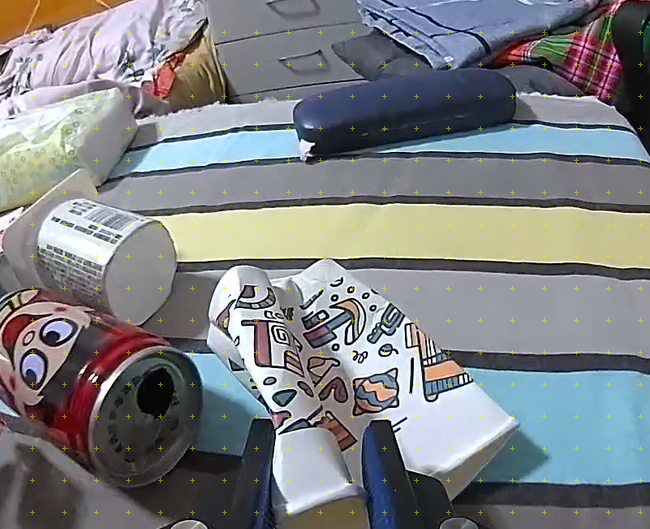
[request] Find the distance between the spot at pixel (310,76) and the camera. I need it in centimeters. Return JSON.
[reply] {"answer_cm": 106.7}
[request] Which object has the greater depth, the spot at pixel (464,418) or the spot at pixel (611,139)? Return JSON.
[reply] {"answer": "spot at pixel (611,139)"}
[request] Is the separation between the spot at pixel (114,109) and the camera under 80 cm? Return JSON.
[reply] {"answer": true}
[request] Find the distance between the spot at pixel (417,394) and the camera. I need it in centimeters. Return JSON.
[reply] {"answer_cm": 13.1}
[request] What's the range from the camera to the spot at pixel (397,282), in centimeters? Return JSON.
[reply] {"answer_cm": 20.5}
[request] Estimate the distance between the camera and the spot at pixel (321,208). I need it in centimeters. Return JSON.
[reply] {"answer_cm": 25.8}
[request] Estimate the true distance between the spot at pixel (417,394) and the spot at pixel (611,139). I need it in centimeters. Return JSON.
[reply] {"answer_cm": 24.4}
